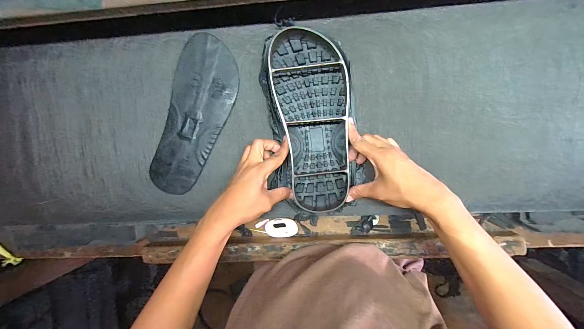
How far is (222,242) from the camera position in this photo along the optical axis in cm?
36.8

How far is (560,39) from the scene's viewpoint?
380 millimetres

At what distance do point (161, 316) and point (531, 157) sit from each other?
0.588 metres

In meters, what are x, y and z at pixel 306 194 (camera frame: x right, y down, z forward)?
(0.025, 0.051, 0.431)

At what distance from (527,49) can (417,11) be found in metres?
0.175

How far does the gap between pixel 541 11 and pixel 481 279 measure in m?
0.400

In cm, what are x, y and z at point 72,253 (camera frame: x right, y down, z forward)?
(-47.1, 19.1, 54.2)

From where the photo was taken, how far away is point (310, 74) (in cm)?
41.6

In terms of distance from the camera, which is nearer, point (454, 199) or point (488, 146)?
point (454, 199)

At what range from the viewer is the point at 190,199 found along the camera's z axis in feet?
1.470

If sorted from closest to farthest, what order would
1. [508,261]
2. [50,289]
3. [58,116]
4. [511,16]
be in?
1. [508,261]
2. [511,16]
3. [58,116]
4. [50,289]

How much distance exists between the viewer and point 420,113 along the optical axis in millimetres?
411

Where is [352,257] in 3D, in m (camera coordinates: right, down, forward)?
(0.097, 0.150, 0.406)

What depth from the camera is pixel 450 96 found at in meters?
0.405

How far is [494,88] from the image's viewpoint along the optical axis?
0.393 meters

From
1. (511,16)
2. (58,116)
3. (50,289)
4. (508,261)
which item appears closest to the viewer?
(508,261)

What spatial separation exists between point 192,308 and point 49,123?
419mm

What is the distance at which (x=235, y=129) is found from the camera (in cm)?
43.8

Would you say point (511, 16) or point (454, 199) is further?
point (511, 16)

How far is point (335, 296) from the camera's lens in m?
0.322

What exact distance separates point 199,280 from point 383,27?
468mm

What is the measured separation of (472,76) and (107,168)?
634 millimetres

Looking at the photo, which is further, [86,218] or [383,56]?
[86,218]
